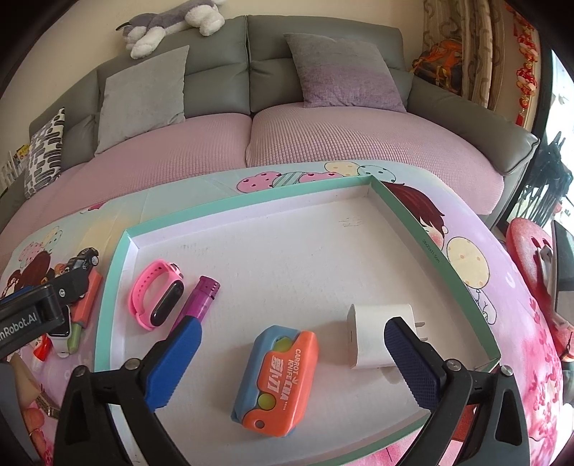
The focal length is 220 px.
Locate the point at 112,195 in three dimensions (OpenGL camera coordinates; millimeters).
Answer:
(-366, 119, -331)

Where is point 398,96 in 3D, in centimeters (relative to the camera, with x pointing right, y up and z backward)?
(41.0, 59.8, -61.0)

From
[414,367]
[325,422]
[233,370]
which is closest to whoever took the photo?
[414,367]

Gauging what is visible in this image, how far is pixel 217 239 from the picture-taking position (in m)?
0.213

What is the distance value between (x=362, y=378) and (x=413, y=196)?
0.744 feet

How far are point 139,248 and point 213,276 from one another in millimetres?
112

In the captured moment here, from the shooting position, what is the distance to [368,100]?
604 mm

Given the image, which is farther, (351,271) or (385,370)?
(351,271)

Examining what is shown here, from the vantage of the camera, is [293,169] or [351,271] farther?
[293,169]

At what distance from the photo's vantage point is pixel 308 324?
6.04 inches

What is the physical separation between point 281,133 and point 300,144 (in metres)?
0.073

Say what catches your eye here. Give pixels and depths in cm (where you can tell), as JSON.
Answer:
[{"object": "teal-rimmed tray", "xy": [431, 251], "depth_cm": 16.8}, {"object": "white charger", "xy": [377, 336], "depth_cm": 11.8}, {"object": "red stool", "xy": [531, 251]}]

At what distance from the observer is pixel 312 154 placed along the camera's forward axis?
1.259ft

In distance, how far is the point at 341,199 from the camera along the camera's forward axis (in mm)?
242

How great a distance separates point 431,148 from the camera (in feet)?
1.368

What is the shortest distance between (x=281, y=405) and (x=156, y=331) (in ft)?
0.387

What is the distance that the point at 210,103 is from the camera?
658mm

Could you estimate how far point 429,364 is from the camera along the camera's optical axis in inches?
2.50
